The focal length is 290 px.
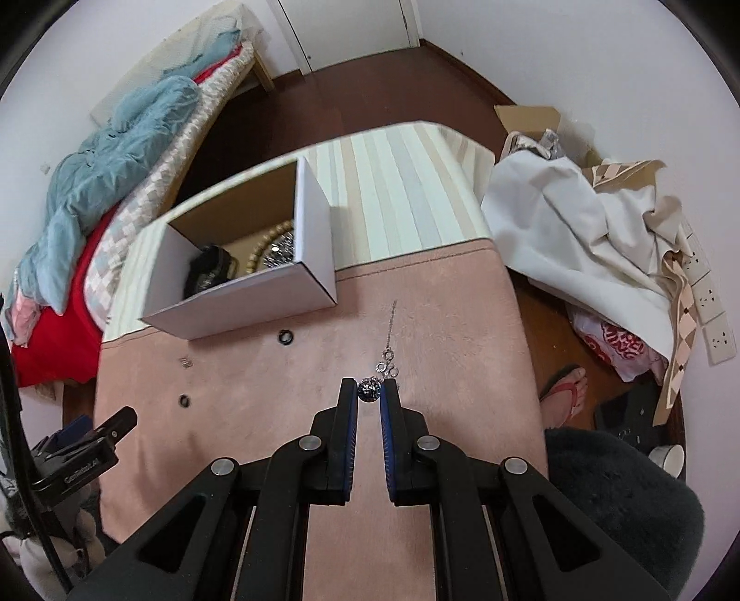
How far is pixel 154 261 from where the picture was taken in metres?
0.23

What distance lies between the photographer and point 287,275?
0.601ft

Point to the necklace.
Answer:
(387, 345)

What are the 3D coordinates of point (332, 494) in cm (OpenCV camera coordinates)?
(-0.9, 4.5, 6.1)

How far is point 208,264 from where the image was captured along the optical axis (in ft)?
0.91

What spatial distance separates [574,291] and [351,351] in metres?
0.49

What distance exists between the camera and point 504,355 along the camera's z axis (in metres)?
0.19

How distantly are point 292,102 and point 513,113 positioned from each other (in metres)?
1.38

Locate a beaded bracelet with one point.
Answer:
[262,246]

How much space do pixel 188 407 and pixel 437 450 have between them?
0.27 m

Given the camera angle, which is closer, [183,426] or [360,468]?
[360,468]

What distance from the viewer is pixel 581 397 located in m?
0.48

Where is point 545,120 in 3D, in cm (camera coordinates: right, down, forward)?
(51.7, -56.6, 56.5)

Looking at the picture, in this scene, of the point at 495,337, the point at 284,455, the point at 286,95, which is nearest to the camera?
the point at 284,455

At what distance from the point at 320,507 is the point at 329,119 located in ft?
4.82

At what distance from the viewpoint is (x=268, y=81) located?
1512 mm

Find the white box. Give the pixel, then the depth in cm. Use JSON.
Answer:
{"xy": [259, 287], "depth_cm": 19.1}

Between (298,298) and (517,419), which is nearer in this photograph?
(517,419)

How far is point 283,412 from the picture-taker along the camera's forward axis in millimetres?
214

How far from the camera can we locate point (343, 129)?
1.07 metres
